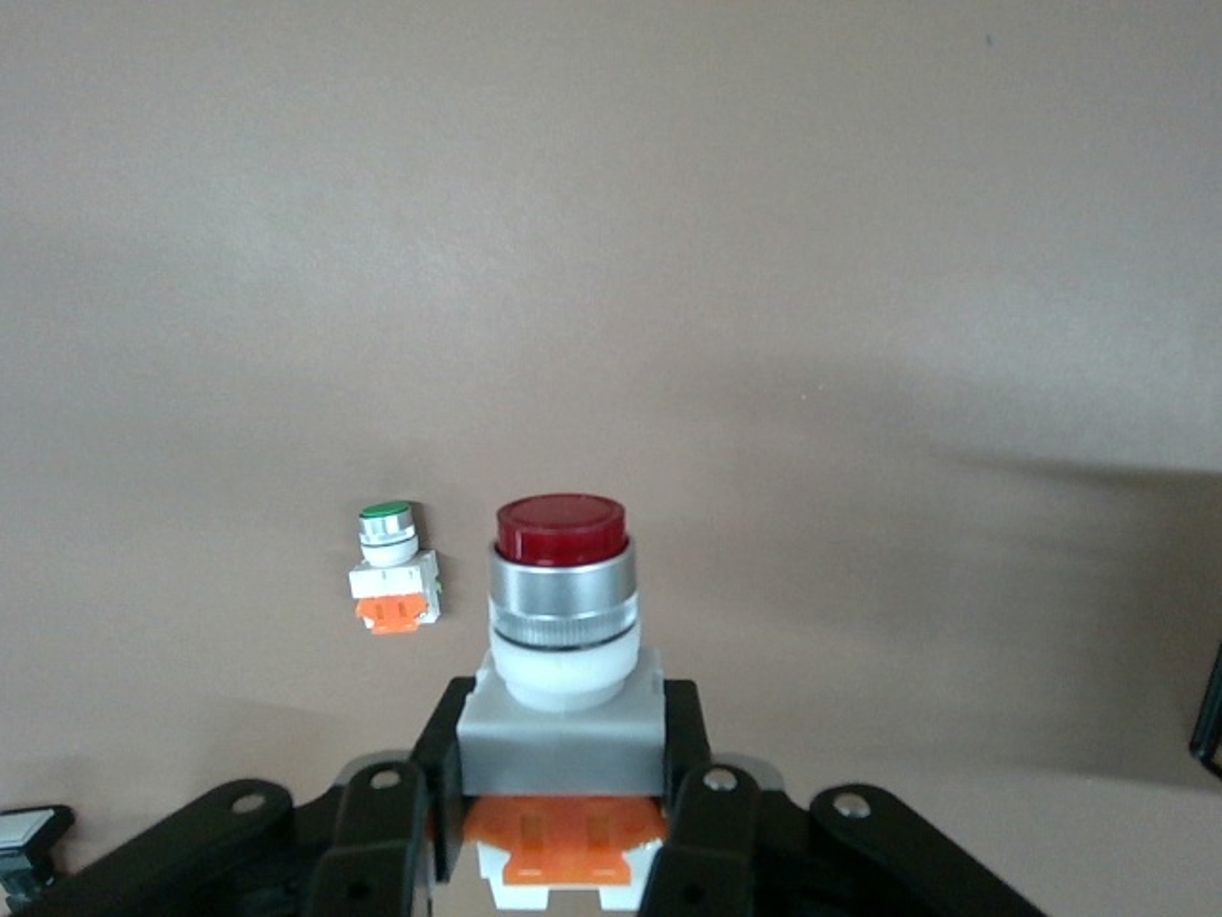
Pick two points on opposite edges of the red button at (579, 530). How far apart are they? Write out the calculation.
Real size ~ 2.3 cm
Opposite edges: (499, 530), (625, 530)
Size in pixels = 625 - 499 = 126 px
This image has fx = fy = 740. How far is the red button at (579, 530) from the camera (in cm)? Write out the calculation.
Depth = focal length * real size / size in pixels = 740 * 2.3 / 126 = 13.5 cm
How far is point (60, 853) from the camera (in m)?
0.441
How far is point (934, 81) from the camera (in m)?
0.340
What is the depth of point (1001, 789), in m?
0.409
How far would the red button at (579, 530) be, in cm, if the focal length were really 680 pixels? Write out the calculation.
Depth = focal length * real size / size in pixels = 680 * 2.3 / 126 = 12.4 cm
